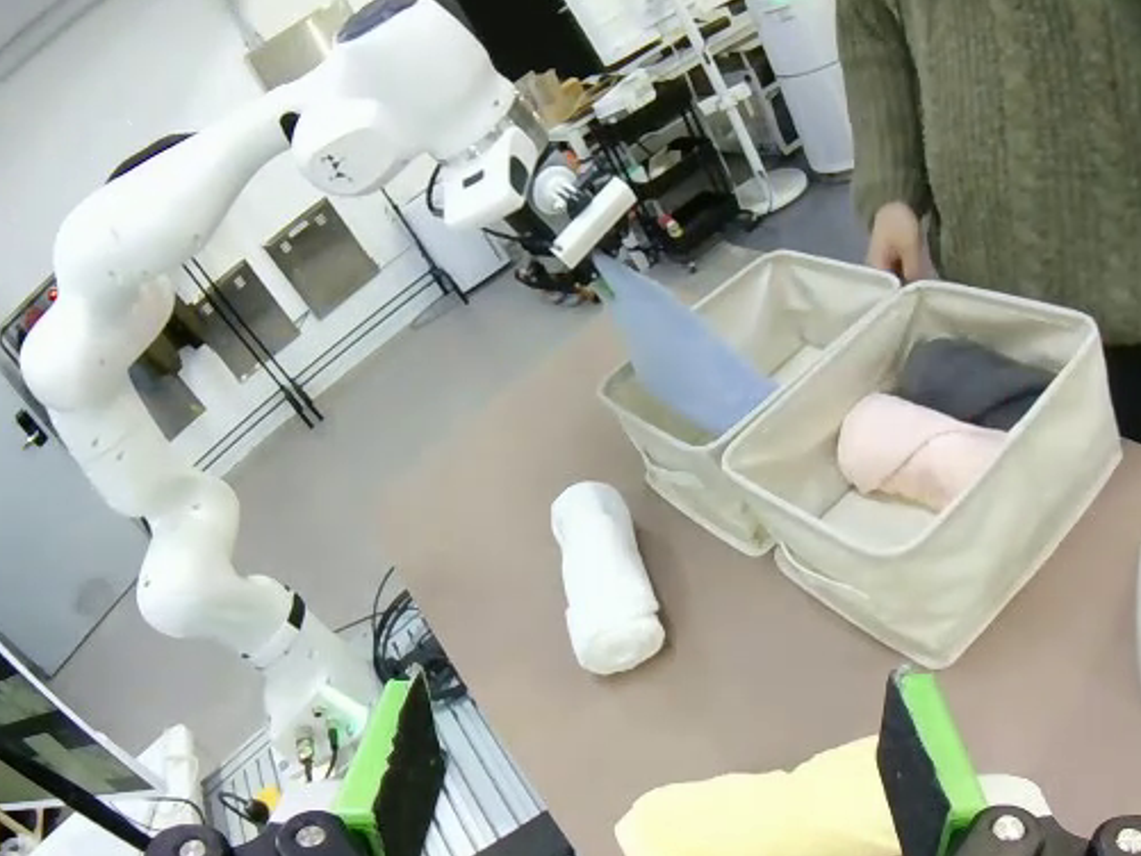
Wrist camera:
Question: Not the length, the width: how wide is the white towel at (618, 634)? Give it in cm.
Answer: 7.5 cm.

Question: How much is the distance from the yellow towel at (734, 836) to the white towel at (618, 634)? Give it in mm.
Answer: 243 mm.

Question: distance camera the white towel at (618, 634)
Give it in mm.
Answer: 717 mm.

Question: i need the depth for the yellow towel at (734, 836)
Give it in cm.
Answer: 51.2 cm.

